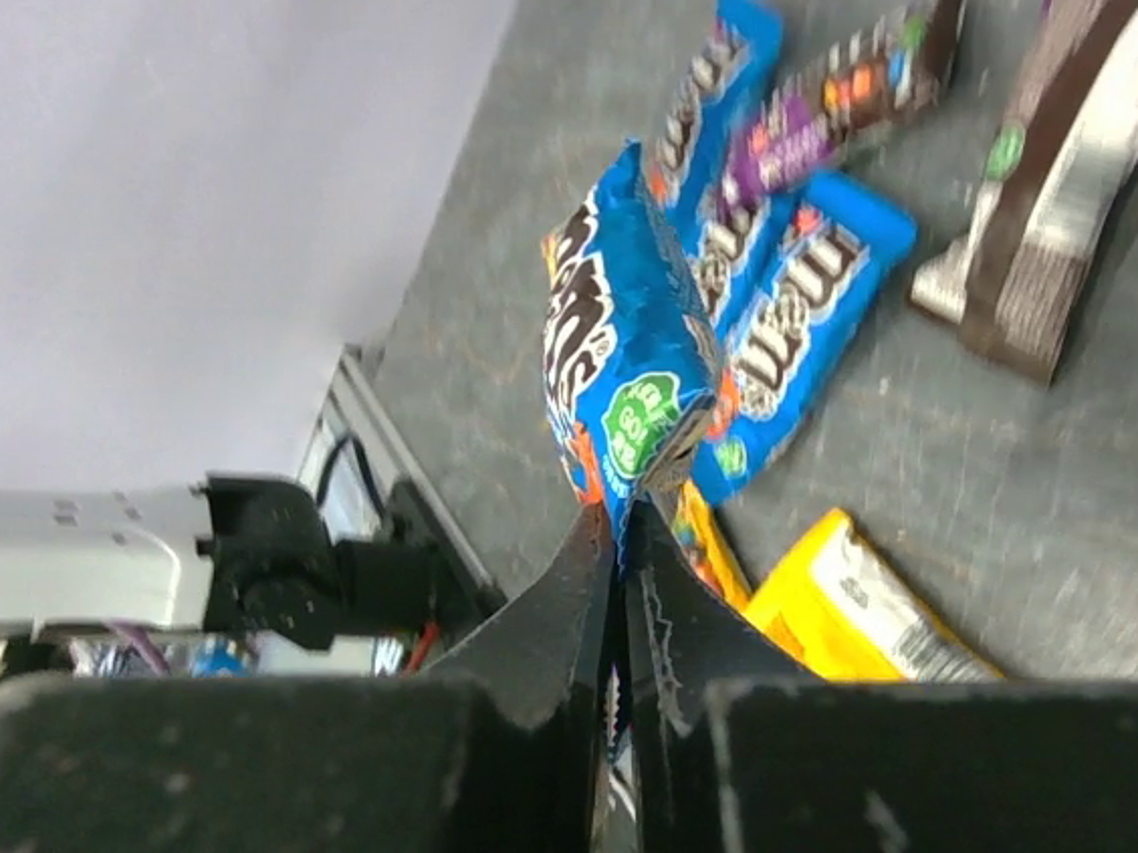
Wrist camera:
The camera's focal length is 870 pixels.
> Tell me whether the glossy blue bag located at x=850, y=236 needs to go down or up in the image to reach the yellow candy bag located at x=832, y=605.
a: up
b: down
b
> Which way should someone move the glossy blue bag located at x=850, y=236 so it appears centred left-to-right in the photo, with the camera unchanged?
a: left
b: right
a
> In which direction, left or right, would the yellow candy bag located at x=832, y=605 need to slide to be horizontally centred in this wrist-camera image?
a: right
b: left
b
